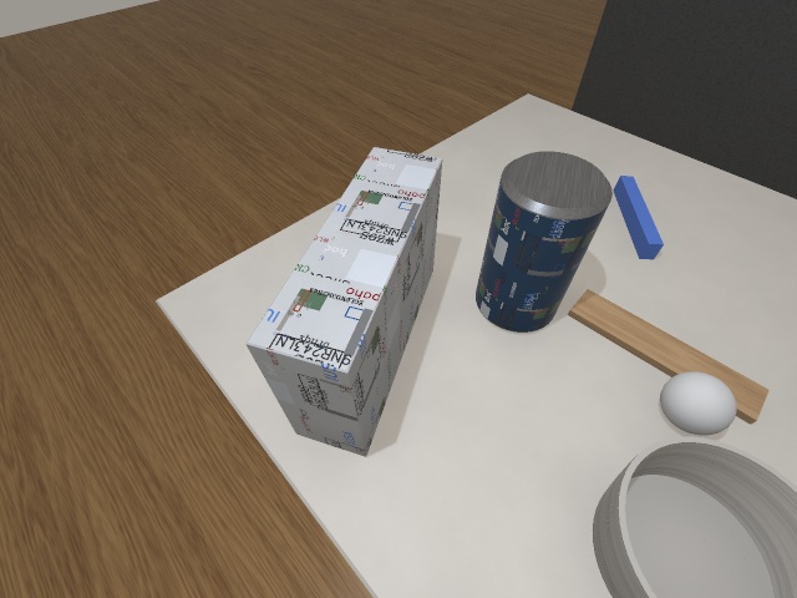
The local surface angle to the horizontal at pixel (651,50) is 90 degrees.
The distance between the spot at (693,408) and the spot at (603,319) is 9.0 cm.
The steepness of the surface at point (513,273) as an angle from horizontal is 90 degrees.
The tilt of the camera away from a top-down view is 39 degrees.
